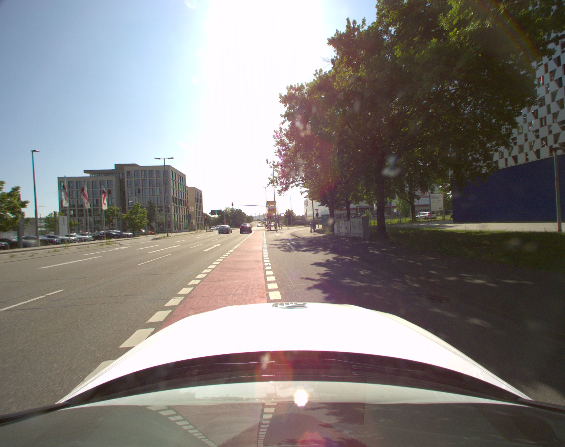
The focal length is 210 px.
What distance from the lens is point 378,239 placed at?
13.3m

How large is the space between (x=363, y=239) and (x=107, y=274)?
1335 cm

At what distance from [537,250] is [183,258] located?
13.2m

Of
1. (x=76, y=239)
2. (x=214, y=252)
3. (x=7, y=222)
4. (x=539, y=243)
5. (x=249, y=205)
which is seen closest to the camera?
(x=539, y=243)

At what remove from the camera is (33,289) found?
523 centimetres

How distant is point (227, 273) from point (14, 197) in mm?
27705

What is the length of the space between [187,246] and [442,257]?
14714 millimetres

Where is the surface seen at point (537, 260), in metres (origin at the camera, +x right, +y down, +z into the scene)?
(7.00, 1.06, 5.89)

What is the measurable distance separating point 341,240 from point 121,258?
12.9 meters

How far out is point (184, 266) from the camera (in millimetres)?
7838

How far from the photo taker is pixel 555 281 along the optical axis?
4.37 m

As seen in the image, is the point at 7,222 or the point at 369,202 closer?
the point at 7,222

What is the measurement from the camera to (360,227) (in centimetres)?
1483

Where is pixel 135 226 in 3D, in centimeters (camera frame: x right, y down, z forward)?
(-2933, 71, 4107)

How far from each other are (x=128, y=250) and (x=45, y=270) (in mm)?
5640

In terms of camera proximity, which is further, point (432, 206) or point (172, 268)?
point (432, 206)

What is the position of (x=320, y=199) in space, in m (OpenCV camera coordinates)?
(4.13, -2.76, 25.99)

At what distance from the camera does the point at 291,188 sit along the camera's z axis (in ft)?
93.4

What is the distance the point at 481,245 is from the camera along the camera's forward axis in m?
8.94

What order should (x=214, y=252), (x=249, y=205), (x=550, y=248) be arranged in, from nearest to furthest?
(x=550, y=248) < (x=214, y=252) < (x=249, y=205)

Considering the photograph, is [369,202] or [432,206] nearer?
[432,206]

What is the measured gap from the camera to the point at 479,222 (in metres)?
21.3

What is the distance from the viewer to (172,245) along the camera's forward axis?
1664cm
